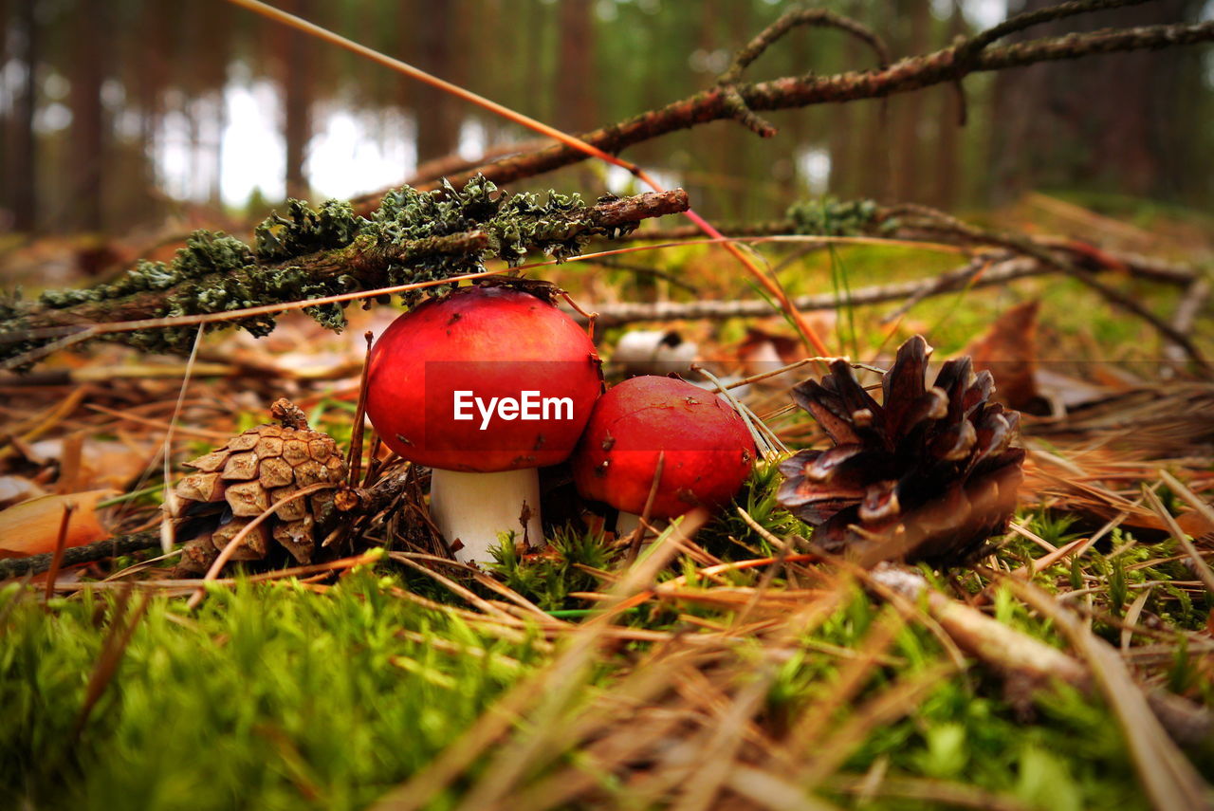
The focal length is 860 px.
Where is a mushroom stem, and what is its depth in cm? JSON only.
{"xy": [485, 508], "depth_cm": 19.9}
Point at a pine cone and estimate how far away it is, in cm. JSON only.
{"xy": [907, 462], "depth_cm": 18.4}
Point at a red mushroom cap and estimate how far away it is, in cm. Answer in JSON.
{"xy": [488, 372], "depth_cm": 17.8}
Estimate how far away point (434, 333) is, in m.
0.18
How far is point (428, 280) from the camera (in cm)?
19.0
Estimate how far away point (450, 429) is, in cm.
17.9
